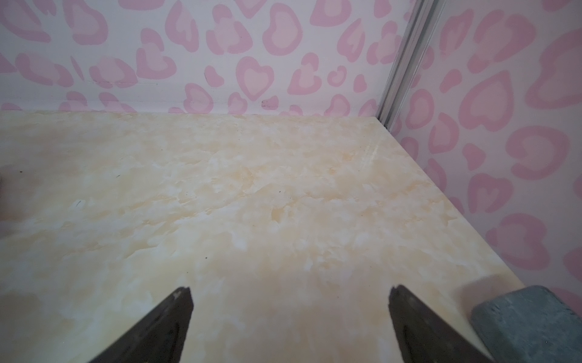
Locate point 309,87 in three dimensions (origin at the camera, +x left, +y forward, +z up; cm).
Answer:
(-4.3, 42.6, 18.6)

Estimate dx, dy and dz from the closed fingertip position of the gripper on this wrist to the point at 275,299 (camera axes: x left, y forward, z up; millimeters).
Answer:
(12, 82, -45)

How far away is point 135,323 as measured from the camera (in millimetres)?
157

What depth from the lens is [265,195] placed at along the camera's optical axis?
26.2cm

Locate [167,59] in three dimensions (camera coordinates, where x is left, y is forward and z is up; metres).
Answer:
(0.218, 0.365, 0.206)

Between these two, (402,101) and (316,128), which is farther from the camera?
(402,101)

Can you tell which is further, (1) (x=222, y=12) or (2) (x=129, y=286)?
(1) (x=222, y=12)

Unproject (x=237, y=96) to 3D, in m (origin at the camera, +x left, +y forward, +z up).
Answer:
(0.105, 0.421, 0.166)

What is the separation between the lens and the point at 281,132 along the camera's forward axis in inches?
14.74

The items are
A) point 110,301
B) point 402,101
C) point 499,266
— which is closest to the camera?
point 110,301

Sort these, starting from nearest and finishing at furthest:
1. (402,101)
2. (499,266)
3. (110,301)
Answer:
(110,301) → (499,266) → (402,101)

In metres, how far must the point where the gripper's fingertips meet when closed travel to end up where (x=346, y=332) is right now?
0.104

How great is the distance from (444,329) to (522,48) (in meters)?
0.344

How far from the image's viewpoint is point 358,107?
1.534 ft

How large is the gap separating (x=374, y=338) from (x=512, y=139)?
0.285 meters

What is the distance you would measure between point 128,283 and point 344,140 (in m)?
0.345

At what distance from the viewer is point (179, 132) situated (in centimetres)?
34.6

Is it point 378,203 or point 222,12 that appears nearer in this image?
point 378,203

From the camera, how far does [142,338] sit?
0.065m

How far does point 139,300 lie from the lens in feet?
0.550

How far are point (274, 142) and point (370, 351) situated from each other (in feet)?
0.921

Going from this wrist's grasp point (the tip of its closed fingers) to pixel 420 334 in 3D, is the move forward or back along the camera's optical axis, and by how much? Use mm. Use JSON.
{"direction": "back", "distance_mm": 22}

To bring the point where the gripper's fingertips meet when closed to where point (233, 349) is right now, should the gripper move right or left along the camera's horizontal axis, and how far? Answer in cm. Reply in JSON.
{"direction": "left", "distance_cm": 4.1}

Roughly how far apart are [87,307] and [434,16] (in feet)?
1.862

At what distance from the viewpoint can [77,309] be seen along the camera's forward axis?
16.0 centimetres

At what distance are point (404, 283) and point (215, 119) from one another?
1.235 feet

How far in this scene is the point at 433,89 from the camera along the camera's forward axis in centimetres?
36.2
